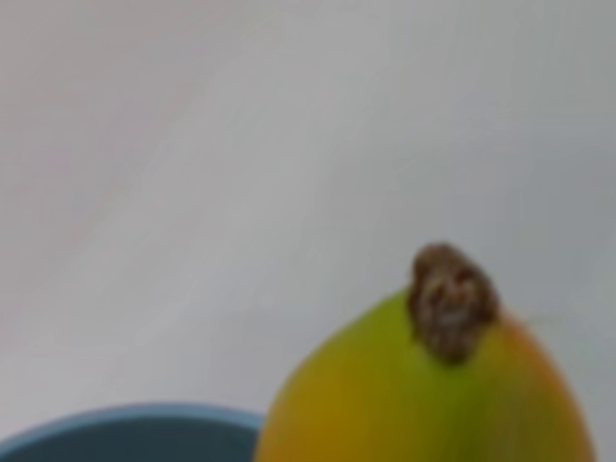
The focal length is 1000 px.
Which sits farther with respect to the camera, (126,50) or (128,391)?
(126,50)

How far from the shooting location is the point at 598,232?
1.140 ft

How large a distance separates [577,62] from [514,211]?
0.252 ft

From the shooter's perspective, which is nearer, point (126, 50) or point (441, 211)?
point (441, 211)

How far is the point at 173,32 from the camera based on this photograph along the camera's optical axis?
471mm

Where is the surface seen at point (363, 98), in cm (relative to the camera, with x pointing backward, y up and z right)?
(-41.5, 5.4, 2.3)

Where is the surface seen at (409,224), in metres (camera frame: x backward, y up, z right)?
(-0.368, 0.002, 0.037)

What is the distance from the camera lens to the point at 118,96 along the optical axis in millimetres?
451

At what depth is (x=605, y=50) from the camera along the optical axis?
1.313 ft

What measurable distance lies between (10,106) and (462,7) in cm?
20.6

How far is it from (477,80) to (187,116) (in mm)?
123

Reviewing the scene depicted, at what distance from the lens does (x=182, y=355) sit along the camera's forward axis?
1.162 ft

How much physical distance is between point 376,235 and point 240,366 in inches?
2.77

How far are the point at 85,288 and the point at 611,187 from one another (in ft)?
0.649

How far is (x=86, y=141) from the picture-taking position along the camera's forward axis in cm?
43.6

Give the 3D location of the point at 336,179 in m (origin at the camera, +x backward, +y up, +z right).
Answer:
(-0.390, 0.020, 0.011)

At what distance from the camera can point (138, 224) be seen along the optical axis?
399 mm

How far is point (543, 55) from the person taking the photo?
406mm

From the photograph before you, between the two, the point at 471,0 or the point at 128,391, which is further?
the point at 471,0

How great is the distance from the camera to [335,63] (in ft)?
1.417

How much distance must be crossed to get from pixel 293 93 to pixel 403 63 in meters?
0.047
